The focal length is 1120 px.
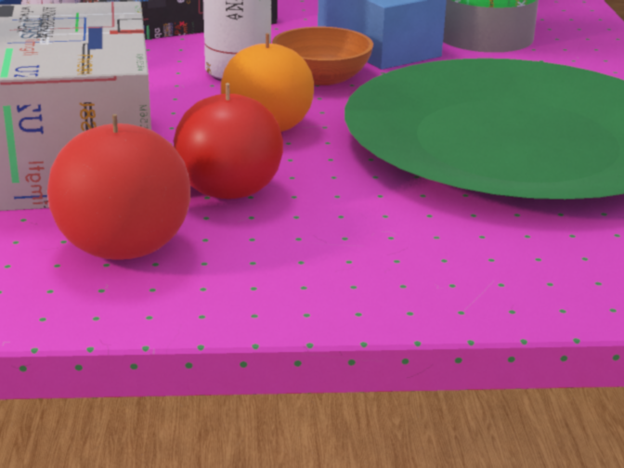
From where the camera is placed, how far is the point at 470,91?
2.857ft

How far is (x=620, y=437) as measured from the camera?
6.570 feet

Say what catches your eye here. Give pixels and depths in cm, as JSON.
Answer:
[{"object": "box", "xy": [53, 88], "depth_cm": 66.5}, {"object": "bowl", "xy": [328, 48], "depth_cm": 93.2}, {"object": "plate", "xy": [523, 128], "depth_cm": 81.9}]

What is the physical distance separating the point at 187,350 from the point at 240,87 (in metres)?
0.260

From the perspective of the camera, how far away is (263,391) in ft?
1.921

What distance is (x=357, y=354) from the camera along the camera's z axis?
0.578 meters

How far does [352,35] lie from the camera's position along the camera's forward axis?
923mm

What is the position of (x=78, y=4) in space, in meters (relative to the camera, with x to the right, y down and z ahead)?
(-0.163, -0.161, 0.784)

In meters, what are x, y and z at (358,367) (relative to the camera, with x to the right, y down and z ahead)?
(0.024, 0.069, 0.582)

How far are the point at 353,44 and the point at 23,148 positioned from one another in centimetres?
33.7

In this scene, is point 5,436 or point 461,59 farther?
point 5,436

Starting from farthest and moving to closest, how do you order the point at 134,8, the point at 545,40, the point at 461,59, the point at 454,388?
the point at 545,40 > the point at 461,59 > the point at 134,8 > the point at 454,388

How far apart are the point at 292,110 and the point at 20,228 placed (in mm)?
210

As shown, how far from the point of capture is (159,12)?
975 millimetres

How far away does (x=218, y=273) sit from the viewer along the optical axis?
2.092 ft

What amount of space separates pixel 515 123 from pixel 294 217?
0.218 meters

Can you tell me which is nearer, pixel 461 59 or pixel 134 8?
pixel 134 8

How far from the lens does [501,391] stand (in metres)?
2.116
